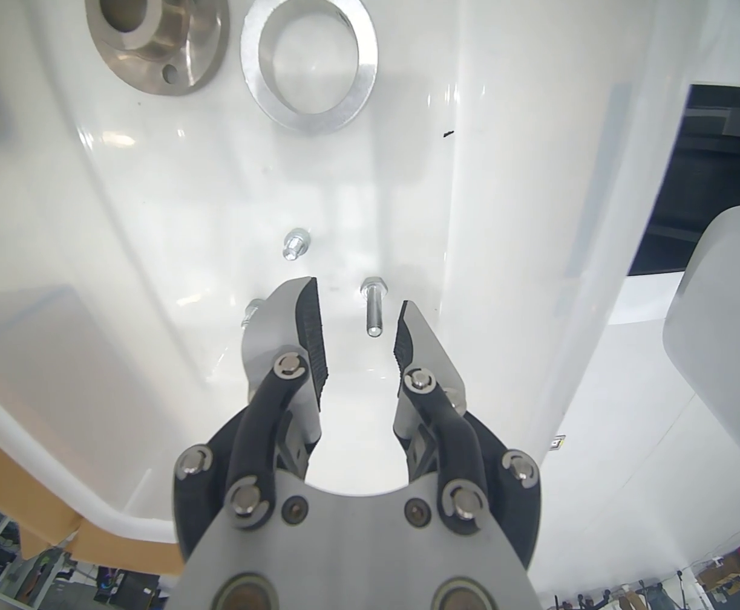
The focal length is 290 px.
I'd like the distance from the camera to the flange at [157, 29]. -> About 88 mm from the camera.
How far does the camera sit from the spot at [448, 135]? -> Maybe 128 mm.
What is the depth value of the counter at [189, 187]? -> The camera is 138 mm from the counter at [189, 187].
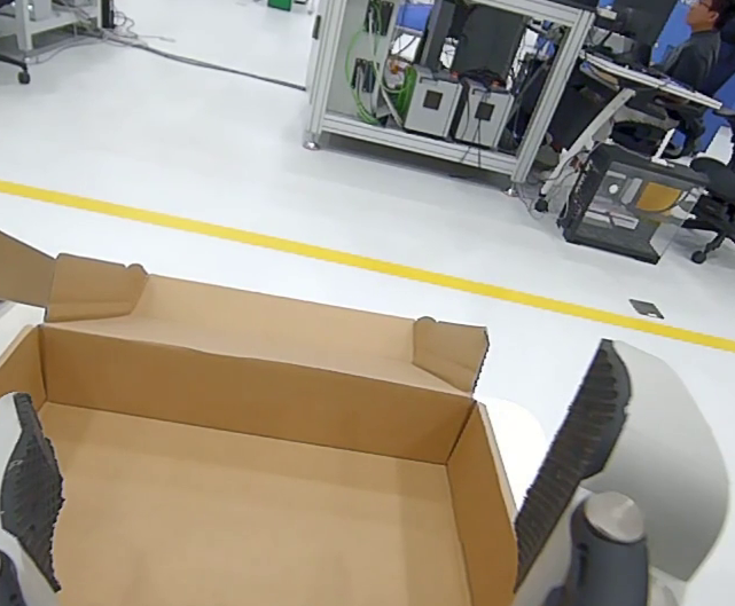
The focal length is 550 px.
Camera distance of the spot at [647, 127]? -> That's 2931 mm.
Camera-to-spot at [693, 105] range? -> It's about 2989 mm away.
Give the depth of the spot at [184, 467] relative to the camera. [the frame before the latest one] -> Estimated at 66 mm.
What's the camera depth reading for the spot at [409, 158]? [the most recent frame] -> Approximately 3084 mm.
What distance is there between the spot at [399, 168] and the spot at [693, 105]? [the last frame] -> I get 1566 mm.
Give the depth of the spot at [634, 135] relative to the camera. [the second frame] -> About 2935 mm from the camera.
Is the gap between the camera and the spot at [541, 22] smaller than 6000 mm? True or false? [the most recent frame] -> true
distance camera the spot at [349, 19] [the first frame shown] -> Somewhere near 97 mm.
